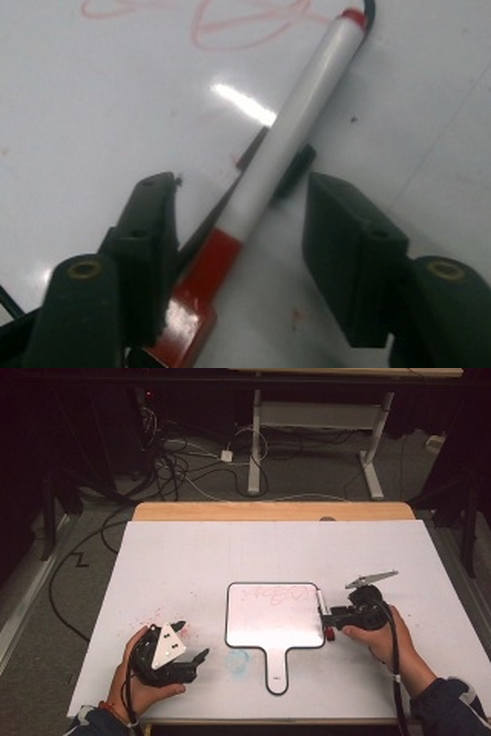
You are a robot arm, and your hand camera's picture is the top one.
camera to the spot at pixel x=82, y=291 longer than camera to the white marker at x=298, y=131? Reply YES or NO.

NO

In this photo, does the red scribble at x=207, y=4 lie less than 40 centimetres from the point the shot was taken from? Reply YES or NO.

YES

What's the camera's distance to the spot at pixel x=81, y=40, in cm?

~15.6 centimetres

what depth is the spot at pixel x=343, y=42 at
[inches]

~5.0 inches

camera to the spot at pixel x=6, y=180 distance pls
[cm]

~13.7 centimetres

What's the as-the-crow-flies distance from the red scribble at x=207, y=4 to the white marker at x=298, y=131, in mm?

~69 millimetres

